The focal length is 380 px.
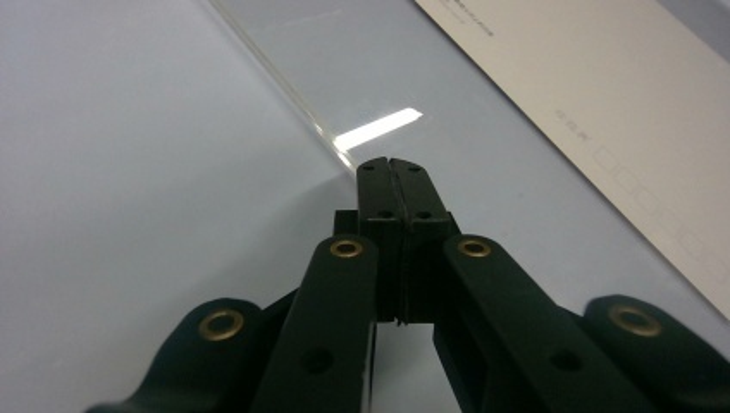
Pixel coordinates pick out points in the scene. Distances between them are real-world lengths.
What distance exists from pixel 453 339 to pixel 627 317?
0.102 feet

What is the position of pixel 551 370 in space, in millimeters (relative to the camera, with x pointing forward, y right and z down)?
(50, 25, 22)

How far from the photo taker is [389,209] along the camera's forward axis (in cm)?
9.0

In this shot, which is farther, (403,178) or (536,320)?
(403,178)

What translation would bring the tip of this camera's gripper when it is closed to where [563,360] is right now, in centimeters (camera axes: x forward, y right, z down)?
(-6.0, 1.9, 1.5)

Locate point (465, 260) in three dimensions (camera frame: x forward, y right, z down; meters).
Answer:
(0.075, 0.020, 0.011)

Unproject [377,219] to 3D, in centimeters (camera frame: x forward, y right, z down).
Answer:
(8.5, 0.3, 0.3)

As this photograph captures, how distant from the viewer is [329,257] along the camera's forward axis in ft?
0.248

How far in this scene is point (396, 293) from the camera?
0.088 meters

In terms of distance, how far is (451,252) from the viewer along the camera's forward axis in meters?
0.077

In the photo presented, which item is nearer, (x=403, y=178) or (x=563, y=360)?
(x=563, y=360)

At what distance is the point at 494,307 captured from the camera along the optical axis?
0.062 m

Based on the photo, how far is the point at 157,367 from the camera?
0.174ft

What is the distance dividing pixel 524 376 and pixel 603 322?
21 mm

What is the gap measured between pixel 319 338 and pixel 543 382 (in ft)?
0.103

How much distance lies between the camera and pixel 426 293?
8.7cm

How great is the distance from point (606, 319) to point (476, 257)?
2.4cm

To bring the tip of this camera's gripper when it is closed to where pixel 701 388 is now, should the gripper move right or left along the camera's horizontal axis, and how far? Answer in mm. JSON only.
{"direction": "right", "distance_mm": 36}

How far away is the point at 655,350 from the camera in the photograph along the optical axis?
56mm

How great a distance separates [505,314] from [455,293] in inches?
0.54

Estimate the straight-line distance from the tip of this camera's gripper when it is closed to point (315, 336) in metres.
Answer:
0.061

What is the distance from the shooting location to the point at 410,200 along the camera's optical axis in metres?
0.093

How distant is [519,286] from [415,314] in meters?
0.029
